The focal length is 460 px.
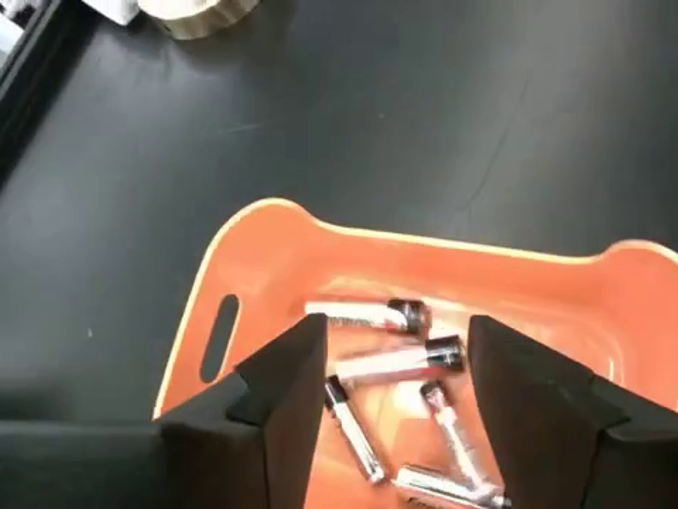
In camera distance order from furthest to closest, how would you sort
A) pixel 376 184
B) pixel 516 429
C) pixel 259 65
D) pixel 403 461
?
pixel 259 65 > pixel 376 184 > pixel 403 461 > pixel 516 429

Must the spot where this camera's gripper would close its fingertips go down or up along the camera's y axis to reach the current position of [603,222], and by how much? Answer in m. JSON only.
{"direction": "up", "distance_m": 0.034}

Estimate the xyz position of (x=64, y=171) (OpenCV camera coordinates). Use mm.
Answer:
(-193, -58, 328)

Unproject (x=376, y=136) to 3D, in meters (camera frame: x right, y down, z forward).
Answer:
(0.021, -0.064, 0.249)

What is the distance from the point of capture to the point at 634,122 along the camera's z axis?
20.6 centimetres

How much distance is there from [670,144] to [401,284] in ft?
0.445

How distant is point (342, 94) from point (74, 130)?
0.695 feet

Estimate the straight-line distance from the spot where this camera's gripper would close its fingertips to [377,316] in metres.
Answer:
0.088

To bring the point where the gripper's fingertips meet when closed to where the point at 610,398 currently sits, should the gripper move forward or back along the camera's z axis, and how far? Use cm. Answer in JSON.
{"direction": "back", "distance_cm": 4.4}

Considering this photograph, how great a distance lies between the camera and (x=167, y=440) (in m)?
0.037

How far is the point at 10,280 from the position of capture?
11.92 inches

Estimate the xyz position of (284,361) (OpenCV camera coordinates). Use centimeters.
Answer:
(-0.9, 1.9, 8.0)

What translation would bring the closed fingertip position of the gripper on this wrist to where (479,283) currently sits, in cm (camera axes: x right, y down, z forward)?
(4.3, -0.8, 7.6)

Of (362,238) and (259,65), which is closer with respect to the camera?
(362,238)

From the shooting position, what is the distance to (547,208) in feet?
0.671

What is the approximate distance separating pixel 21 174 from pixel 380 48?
27.7 cm

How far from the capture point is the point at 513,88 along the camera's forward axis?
230 millimetres

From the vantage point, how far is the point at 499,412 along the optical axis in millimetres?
86

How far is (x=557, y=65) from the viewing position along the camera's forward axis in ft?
0.743

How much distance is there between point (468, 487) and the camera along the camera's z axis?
0.169m

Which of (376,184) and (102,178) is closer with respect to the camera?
(376,184)

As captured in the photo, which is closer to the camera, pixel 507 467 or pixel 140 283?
pixel 507 467

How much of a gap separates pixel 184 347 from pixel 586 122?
205 millimetres

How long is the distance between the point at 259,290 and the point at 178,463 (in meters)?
0.162

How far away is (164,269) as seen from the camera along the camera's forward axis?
264mm

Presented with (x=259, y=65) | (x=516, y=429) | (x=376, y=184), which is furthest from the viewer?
(x=259, y=65)

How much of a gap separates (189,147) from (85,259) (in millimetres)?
94
